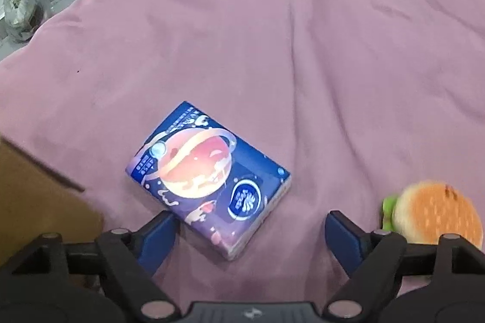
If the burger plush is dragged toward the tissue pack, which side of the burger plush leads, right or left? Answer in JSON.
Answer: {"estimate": "left"}
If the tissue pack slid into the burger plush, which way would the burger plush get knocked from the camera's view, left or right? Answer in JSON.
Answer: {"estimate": "right"}
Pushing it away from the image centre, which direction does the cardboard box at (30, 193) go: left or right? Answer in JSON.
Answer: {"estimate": "left"}
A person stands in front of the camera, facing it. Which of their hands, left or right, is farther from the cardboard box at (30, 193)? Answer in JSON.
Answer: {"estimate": "left"}
